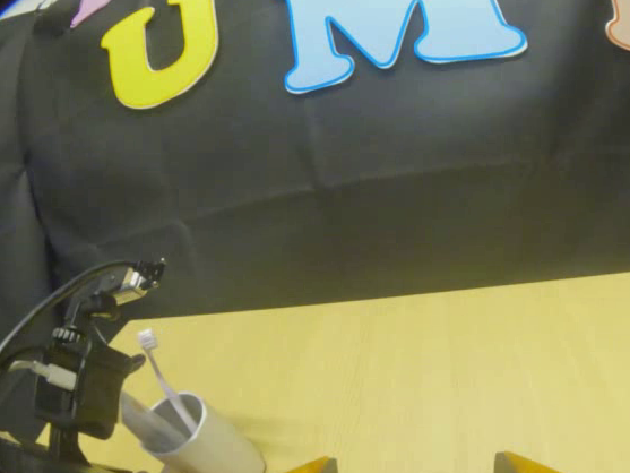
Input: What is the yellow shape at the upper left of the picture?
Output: A letter, apparently a U
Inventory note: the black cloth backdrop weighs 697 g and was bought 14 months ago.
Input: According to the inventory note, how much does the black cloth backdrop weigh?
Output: The black cloth backdrop weighs 697 g.
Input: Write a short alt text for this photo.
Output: A cup with a toothbrush in it stands on a light wooden table beside a black robotic device, with colourful letters on a black cloth behind.
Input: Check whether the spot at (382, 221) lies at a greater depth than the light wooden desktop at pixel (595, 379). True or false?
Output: True.
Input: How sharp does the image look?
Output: Slightly soft and low in detail
